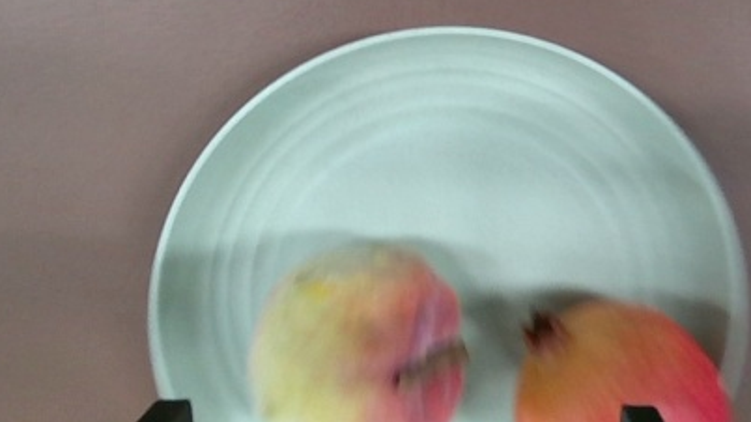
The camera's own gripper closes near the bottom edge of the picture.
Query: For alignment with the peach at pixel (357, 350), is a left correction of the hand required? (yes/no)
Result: Yes
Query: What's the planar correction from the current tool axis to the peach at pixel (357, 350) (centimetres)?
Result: left 2.6; down 2.1
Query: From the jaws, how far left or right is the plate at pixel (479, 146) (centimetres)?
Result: right 1.9
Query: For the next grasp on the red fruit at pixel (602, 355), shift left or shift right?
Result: right
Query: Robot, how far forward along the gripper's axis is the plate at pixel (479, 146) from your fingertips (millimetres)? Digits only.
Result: 133
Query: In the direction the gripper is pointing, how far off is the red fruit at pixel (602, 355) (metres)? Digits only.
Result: 0.091
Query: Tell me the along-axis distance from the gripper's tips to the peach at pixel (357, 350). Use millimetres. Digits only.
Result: 97
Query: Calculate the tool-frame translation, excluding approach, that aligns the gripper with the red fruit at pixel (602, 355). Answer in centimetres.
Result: right 6.2; down 2.2
